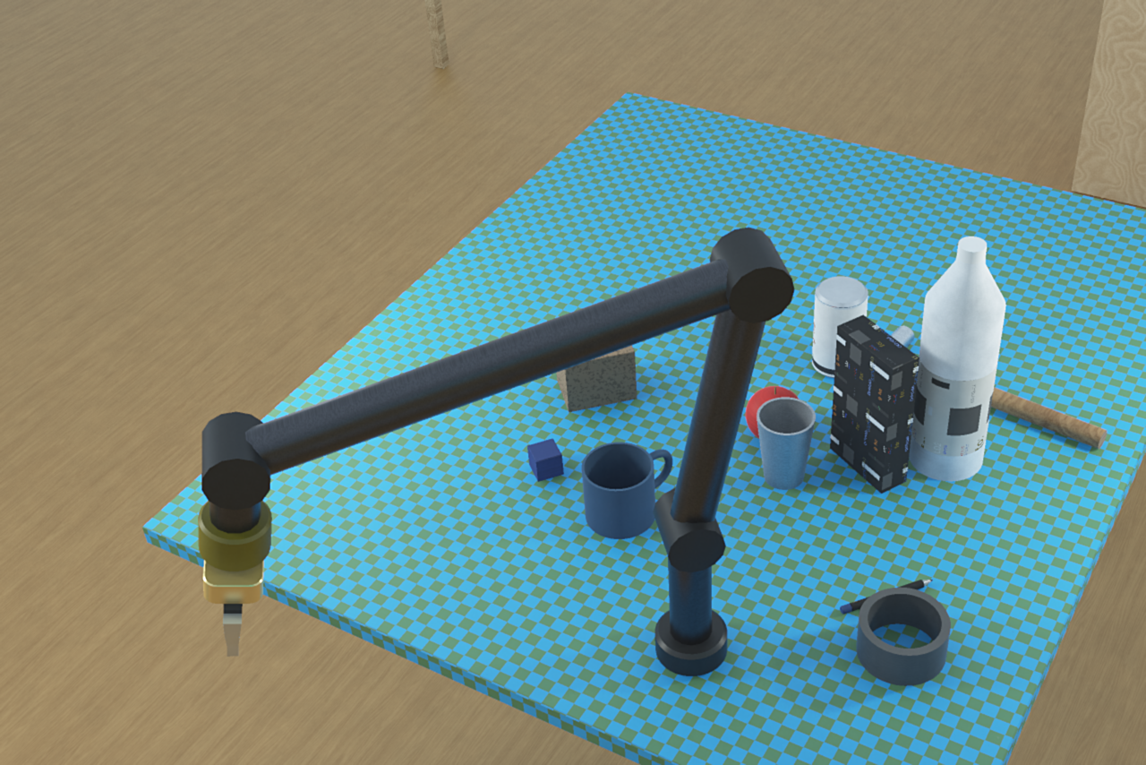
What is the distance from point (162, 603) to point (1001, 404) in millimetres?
1805

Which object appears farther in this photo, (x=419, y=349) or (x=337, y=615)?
(x=419, y=349)

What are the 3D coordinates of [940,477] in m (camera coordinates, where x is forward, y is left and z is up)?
(1.777, -0.440, -0.113)

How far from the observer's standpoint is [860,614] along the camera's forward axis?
5.123 ft

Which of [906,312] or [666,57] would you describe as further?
[666,57]

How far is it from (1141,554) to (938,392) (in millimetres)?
1425

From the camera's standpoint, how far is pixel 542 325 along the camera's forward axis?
129.1cm

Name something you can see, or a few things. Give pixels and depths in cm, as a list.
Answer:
- cup (785, 441): 172.3 cm

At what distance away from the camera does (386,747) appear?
8.729 ft

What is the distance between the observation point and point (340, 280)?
3.812 meters

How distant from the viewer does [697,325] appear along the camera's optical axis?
204.8 cm

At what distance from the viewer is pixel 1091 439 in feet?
5.885

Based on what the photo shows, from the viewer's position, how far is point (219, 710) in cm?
275.0

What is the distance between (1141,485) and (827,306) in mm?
1487

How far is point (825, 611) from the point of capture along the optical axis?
163.2 centimetres

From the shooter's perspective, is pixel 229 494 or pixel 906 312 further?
pixel 906 312

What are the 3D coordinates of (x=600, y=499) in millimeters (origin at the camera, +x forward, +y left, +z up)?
(1705, -31, -134)

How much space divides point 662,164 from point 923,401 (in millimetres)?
798
